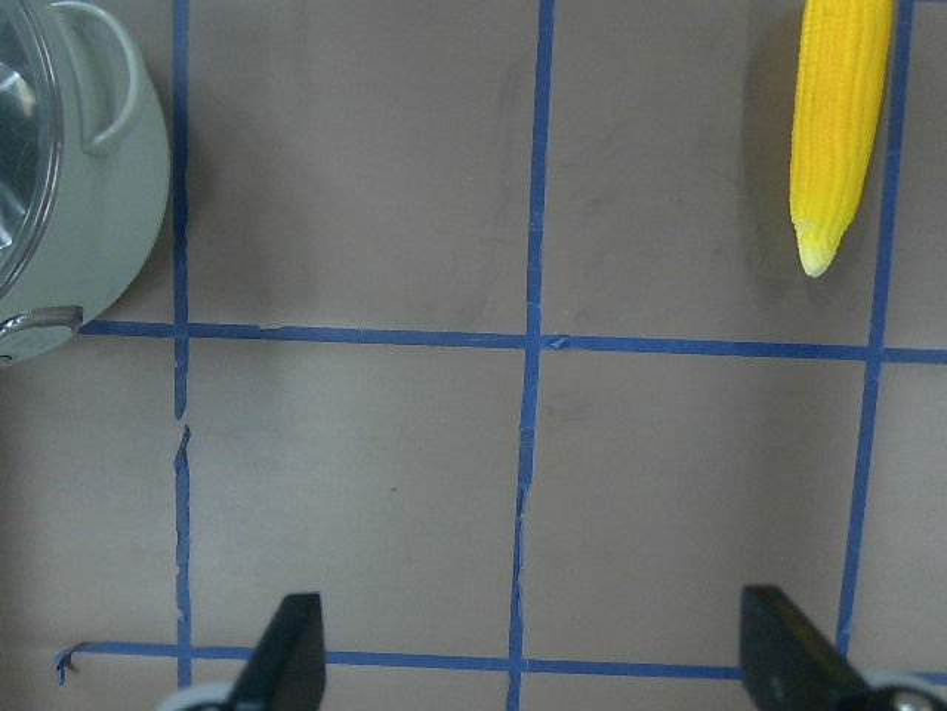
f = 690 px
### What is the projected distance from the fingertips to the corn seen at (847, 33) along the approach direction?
Looks like 277 millimeters.

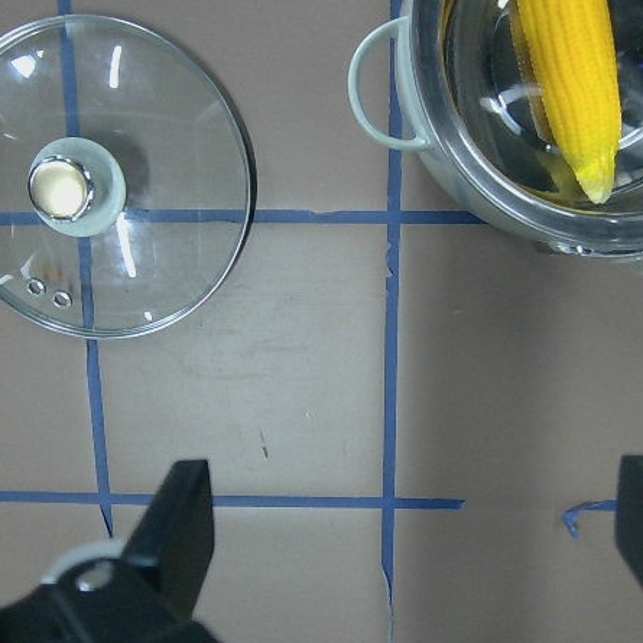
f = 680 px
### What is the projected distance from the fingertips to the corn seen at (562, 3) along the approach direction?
Looks like 273 millimeters.

